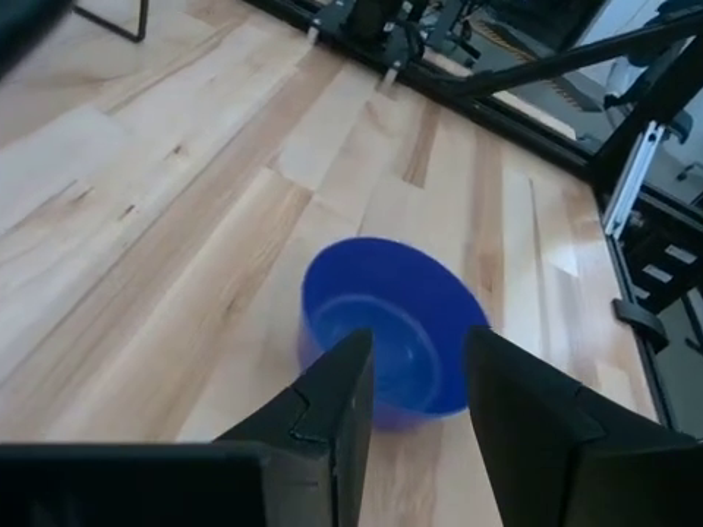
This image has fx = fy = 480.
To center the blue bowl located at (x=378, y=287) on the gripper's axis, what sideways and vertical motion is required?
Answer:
left: 12 mm; down: 70 mm
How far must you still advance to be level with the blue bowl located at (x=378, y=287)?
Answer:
208 mm
